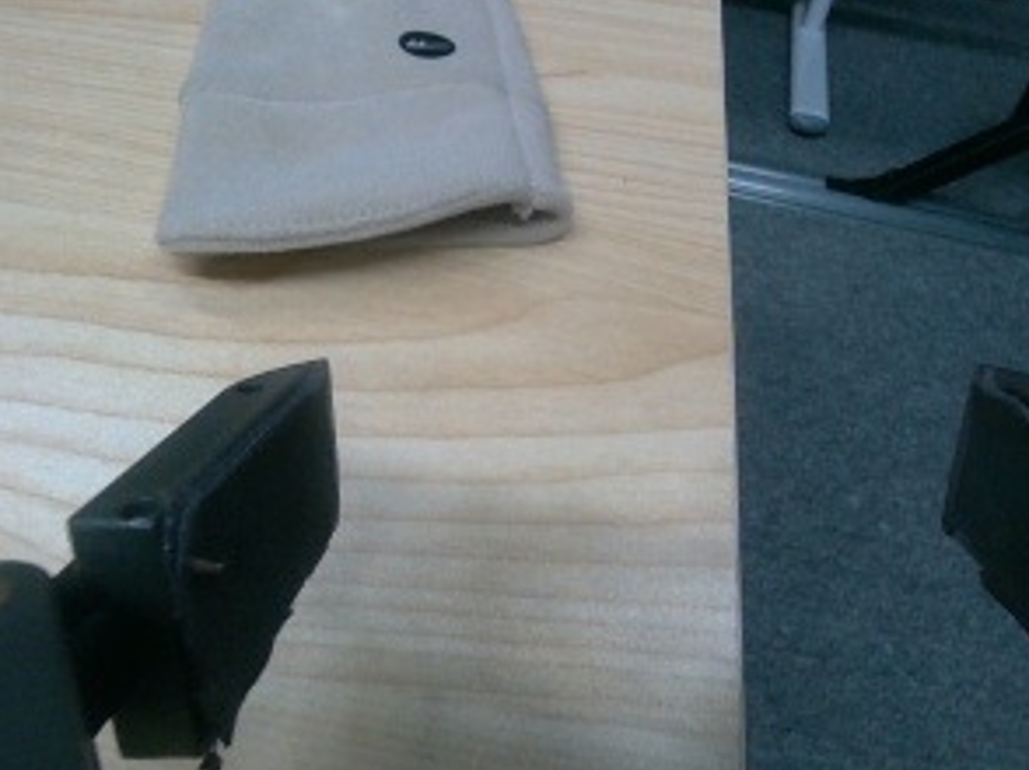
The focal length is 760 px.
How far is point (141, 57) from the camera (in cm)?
20.7
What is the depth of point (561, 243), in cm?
17.5
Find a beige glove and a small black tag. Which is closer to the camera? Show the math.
Beige glove: pixel (369, 127), depth ≈ 17.5 cm
Small black tag: pixel (425, 47), depth ≈ 19.8 cm
Compare the depths: 17.5 < 19.8
Answer: beige glove
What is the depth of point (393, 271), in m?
0.163
